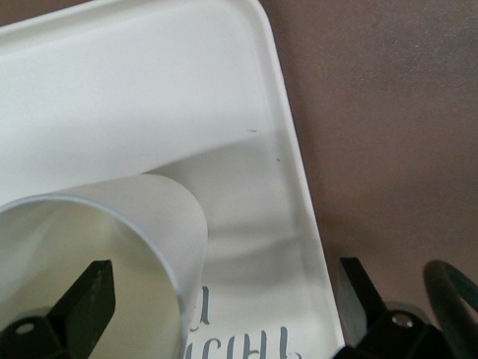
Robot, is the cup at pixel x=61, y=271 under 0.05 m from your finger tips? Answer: No
